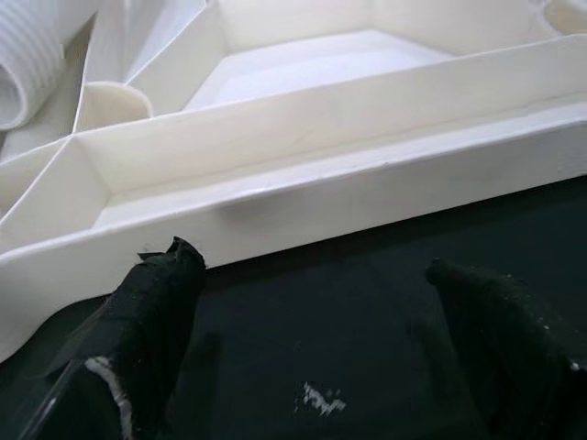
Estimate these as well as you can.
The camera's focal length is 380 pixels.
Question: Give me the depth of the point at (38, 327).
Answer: 0.129 m

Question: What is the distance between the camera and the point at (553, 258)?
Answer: 0.133 m

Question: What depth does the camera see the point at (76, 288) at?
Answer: 0.126 m

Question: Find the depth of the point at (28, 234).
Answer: 0.135 m

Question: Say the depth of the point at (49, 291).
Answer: 0.125 m

